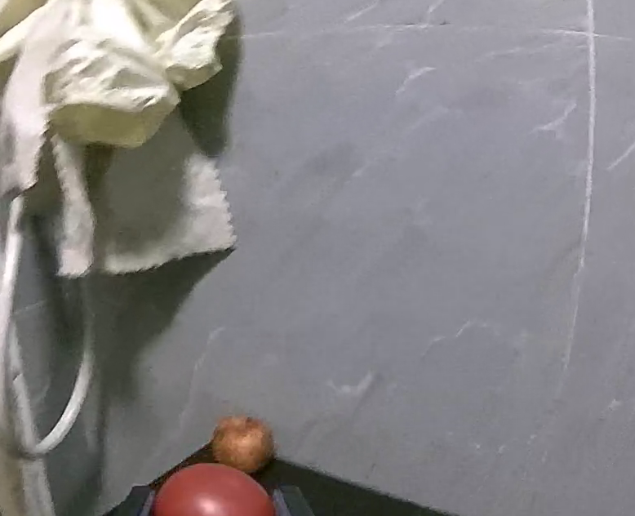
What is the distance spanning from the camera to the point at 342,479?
0.624 m

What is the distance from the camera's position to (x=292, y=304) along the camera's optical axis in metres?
0.609

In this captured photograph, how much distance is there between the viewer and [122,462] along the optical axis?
81.2cm

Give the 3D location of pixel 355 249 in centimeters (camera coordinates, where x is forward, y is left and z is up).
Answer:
(56.3, -3.5, 0.8)

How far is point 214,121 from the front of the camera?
60.2 centimetres

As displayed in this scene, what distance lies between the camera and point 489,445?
53.6 centimetres

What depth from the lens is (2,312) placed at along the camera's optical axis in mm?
559

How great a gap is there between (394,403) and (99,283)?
40.5cm

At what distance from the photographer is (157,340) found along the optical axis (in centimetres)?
71.4

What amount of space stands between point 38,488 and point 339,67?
706 millimetres

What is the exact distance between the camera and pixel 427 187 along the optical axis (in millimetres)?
516

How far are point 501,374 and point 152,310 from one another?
1.351 feet

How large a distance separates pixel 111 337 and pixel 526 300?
523 mm

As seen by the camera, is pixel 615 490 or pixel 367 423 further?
pixel 367 423

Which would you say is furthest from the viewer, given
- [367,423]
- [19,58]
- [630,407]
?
[367,423]

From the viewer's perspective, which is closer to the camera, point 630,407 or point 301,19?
point 630,407

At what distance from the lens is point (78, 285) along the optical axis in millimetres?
747

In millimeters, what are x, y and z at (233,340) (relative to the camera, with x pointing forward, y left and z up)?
(658, 93, -90)

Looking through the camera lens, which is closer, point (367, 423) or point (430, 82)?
point (430, 82)

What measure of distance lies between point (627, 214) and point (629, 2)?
16.7 centimetres

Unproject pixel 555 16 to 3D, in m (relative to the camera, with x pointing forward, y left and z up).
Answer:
(0.429, -0.193, 0.195)

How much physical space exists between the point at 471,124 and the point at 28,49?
40.4cm

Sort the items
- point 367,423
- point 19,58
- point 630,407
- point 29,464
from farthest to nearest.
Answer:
point 29,464
point 367,423
point 19,58
point 630,407
